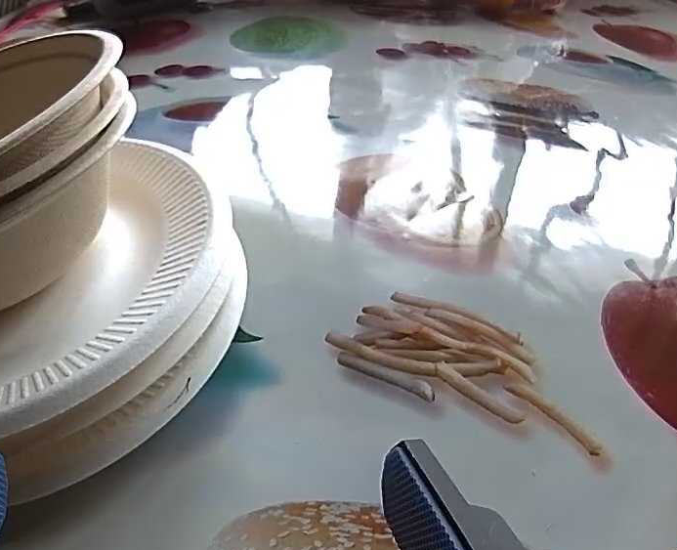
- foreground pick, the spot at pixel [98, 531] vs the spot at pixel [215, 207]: The spot at pixel [98, 531].
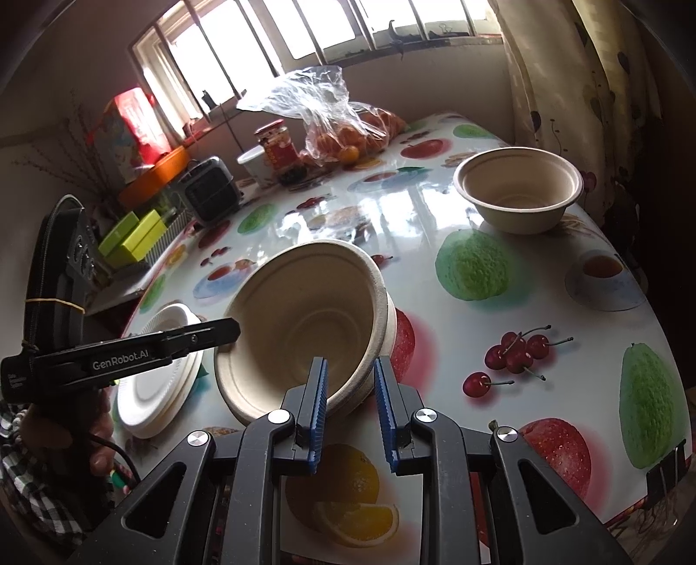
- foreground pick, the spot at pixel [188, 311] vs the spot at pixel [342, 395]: The spot at pixel [342, 395].
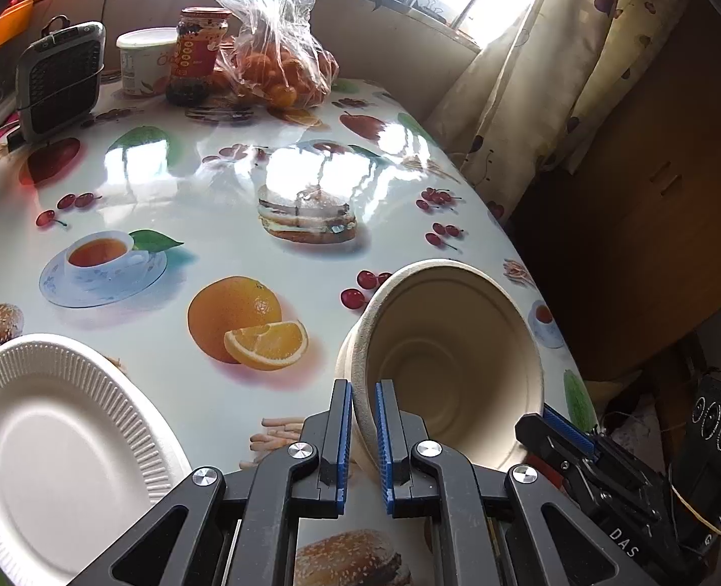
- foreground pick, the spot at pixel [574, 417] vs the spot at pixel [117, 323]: The spot at pixel [117, 323].
